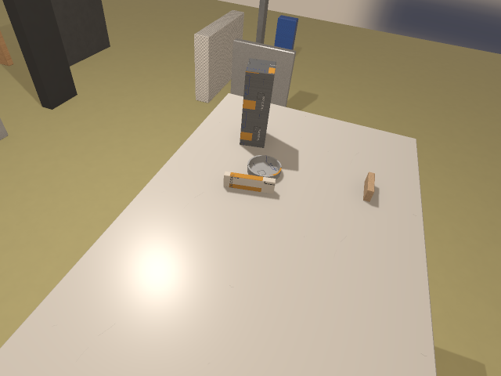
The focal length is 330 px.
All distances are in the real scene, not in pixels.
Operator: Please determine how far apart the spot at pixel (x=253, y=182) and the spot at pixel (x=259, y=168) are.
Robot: about 7.6 centimetres
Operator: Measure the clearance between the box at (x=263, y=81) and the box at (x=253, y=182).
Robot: about 13.8 centimetres
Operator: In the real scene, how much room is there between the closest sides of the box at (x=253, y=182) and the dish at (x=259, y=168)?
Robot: about 1.8 centimetres
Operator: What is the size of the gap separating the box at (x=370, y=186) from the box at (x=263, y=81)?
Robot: about 23.4 centimetres
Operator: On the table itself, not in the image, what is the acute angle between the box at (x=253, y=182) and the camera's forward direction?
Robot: about 88 deg
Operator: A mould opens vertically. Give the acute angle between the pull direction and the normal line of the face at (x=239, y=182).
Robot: about 90 deg
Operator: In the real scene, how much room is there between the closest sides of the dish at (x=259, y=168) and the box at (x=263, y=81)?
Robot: about 4.8 centimetres
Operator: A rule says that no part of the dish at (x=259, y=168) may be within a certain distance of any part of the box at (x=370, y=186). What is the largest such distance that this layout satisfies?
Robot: about 17.4 centimetres
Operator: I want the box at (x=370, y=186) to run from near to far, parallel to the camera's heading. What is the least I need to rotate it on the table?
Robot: about 13 deg
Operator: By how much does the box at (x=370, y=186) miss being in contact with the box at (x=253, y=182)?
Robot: about 18.0 centimetres
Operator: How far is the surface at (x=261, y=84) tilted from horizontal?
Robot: about 90 deg
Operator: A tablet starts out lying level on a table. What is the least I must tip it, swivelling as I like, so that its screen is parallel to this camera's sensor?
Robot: about 48 deg
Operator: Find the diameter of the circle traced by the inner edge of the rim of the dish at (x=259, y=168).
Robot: about 6.6 centimetres
